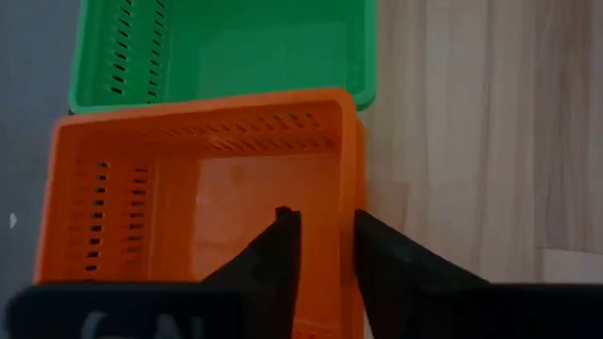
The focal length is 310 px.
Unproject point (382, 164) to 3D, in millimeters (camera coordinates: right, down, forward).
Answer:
(45, -5, 175)

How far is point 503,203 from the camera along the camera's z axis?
0.161 m

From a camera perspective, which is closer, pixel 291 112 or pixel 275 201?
pixel 291 112

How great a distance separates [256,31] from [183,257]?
0.498ft

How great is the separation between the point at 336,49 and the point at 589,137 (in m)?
0.144

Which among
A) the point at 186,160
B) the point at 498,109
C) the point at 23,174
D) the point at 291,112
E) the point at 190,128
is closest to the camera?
the point at 291,112

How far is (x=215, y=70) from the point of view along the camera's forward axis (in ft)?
0.662

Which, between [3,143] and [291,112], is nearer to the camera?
[291,112]

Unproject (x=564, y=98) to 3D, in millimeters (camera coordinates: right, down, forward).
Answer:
(140, -40, 161)

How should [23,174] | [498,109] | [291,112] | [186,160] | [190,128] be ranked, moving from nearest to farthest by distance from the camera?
[291,112] < [190,128] < [498,109] < [186,160] < [23,174]

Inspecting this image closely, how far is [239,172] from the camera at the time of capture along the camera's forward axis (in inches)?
7.26

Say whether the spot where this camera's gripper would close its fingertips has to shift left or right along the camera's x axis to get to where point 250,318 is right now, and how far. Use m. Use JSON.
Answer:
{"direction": "left", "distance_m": 0.016}

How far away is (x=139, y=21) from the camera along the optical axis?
0.191 metres

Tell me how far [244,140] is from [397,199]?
0.090m

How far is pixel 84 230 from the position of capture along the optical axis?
0.155 metres

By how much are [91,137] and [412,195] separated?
172 millimetres

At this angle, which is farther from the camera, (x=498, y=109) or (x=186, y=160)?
(x=186, y=160)

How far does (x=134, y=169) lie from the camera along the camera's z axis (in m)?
0.183

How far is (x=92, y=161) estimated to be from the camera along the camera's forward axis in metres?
0.158

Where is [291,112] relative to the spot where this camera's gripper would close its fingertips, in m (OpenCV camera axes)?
(-0.015, -0.043, 0.013)

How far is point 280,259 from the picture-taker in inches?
2.70

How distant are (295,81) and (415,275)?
152 millimetres

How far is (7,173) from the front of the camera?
235 mm

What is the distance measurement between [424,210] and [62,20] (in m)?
0.302

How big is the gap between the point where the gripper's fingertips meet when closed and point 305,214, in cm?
6.4

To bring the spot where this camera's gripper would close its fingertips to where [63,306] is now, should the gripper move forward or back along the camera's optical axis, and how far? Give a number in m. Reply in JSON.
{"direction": "back", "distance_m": 0.076}

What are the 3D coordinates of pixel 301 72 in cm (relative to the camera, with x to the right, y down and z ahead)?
(-0.1, -6.3, 19.0)
